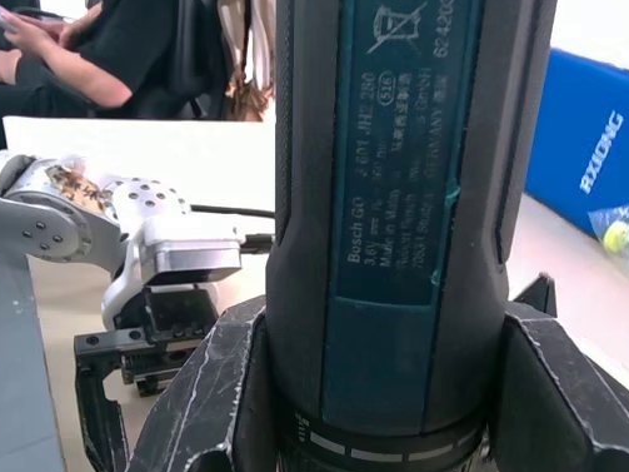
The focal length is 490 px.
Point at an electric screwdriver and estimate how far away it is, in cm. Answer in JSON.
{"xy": [412, 58], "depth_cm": 5.6}
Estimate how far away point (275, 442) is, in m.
0.080
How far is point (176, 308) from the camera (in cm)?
25.2
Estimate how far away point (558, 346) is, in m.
0.068
